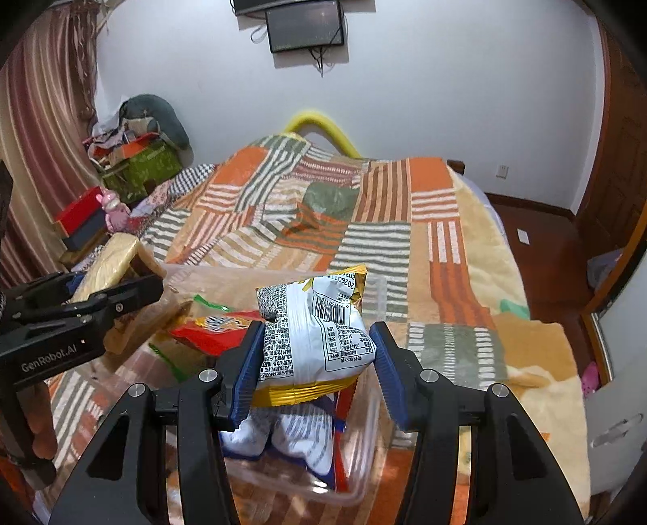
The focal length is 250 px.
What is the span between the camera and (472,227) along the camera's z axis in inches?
15.67

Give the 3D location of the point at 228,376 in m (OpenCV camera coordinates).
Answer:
(-0.029, 0.036, 0.075)

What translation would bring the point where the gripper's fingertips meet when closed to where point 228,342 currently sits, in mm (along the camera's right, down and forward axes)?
(-54, 8, 10)

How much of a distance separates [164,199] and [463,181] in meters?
1.11

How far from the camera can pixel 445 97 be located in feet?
3.33

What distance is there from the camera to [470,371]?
0.572ft

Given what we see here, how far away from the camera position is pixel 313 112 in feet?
4.08

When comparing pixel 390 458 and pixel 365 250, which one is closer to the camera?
pixel 390 458

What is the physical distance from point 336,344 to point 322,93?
1.46 meters

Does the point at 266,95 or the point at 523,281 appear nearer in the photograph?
the point at 523,281

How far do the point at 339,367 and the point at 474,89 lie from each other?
1.60m

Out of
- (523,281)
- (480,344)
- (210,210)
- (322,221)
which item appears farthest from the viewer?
(523,281)

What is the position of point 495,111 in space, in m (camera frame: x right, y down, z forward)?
(1.059, -0.929, 0.969)

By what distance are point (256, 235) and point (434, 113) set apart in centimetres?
131.6

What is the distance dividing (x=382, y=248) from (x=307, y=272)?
0.451ft

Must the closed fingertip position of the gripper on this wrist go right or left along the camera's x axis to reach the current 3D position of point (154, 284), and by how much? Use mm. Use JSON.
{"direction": "left", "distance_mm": 103}

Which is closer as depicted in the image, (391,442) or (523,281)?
(391,442)

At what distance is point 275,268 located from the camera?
0.40m

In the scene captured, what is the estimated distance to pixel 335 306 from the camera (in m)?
0.12

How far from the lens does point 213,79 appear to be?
1110 millimetres

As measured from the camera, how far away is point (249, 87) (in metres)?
1.16

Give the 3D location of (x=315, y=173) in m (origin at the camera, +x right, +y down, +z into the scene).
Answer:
(-0.002, -0.252, 0.633)

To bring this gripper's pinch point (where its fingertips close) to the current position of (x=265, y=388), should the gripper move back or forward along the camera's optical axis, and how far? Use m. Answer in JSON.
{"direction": "back", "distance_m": 0.032}

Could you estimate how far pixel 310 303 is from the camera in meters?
0.12

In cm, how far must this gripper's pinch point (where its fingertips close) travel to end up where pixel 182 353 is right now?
13.5

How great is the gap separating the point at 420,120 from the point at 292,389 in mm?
1522

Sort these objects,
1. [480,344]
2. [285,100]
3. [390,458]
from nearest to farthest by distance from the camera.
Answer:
[390,458] → [480,344] → [285,100]
